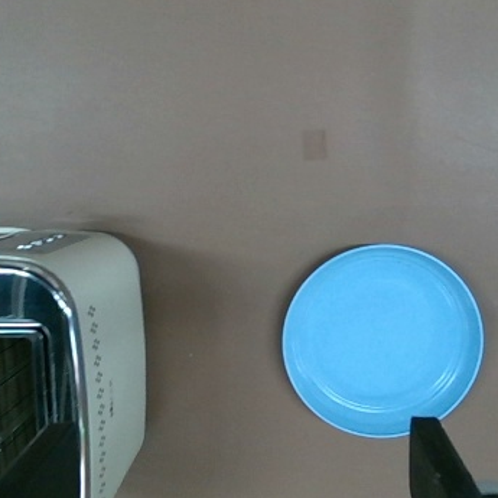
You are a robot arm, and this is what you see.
Which half of the photo could be discarded by mistake without losing the toaster, left or right?
right
To centre the blue plate located at [383, 337] in a zoomed-in view, which direction should the image itself be dragged, left or right?
left
